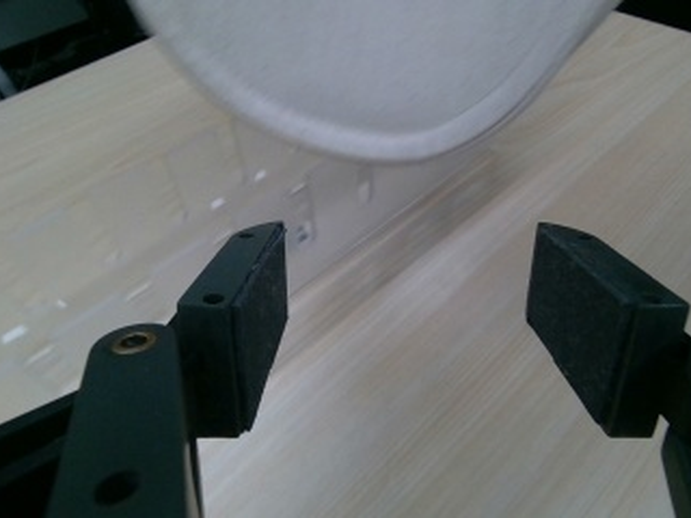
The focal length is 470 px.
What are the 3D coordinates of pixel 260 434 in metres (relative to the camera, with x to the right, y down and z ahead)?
(-0.037, 0.078, 0.209)

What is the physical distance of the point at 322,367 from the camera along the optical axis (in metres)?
0.225

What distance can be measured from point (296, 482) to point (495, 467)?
82 millimetres

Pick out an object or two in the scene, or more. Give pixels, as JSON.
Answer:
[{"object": "rack", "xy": [288, 195]}]

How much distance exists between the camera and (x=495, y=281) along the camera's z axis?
0.799 ft

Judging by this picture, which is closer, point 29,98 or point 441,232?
point 441,232

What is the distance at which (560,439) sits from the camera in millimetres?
189

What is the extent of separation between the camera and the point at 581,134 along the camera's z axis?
31.1 cm

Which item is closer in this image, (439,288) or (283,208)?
(283,208)

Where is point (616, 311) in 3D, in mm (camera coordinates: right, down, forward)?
(45, 9, 74)

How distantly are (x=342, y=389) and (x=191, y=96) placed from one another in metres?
0.292

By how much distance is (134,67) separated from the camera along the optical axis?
0.433 meters

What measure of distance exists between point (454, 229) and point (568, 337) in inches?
7.27

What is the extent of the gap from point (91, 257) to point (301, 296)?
10.3 centimetres

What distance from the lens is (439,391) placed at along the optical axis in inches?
8.24

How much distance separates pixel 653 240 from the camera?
24.7cm

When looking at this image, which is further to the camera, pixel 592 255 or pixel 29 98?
pixel 29 98

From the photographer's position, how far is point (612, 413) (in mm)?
78
